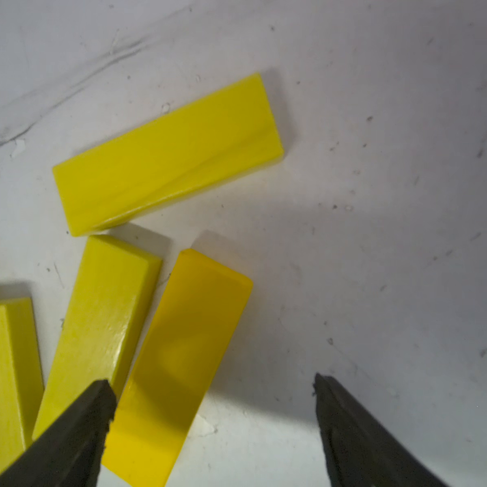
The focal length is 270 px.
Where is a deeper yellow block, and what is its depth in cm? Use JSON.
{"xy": [184, 337], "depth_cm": 10.4}
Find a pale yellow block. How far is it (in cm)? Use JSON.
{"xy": [100, 320], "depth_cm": 11.5}
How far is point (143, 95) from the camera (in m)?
0.12
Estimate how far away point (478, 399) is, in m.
0.10
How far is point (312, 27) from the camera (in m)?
0.11
